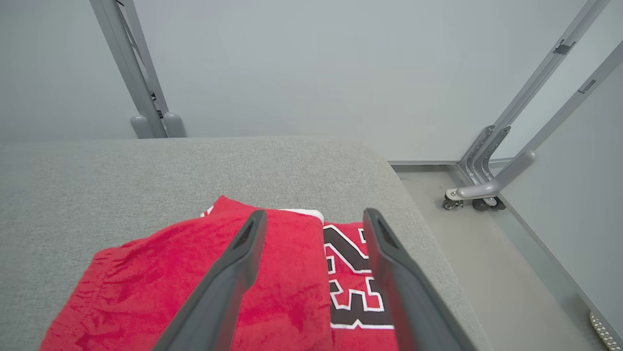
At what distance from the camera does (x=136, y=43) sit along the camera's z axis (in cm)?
44.6

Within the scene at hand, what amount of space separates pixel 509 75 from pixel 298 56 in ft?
1.86

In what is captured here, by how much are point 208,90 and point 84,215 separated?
1.269ft

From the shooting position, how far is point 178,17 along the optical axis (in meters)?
0.43

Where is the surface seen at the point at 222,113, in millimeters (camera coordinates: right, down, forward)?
(-217, -153, 593)

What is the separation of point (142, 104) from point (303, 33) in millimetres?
389

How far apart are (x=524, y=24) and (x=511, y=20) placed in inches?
1.62

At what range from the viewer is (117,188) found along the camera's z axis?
26.1 centimetres

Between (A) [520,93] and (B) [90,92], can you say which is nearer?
(B) [90,92]

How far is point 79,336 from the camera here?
13.0 cm

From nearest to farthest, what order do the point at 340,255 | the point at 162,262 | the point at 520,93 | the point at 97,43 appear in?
the point at 162,262 < the point at 340,255 < the point at 97,43 < the point at 520,93

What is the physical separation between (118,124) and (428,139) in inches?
33.68

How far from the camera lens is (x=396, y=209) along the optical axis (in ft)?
1.02

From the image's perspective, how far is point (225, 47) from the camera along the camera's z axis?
18.88 inches

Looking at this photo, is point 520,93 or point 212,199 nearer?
point 212,199

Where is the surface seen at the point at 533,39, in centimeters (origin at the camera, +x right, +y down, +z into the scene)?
(53.0, -32.3, 53.9)

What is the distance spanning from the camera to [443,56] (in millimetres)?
555

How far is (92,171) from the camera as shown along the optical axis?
0.27 meters

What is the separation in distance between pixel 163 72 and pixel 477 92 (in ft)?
2.58

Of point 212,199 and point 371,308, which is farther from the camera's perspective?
point 212,199

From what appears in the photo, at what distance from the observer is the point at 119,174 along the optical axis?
275 mm

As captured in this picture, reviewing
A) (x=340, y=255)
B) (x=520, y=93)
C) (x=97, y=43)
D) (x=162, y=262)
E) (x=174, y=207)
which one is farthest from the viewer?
(x=520, y=93)

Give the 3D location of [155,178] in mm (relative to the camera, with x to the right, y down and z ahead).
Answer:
(-182, 3, 279)
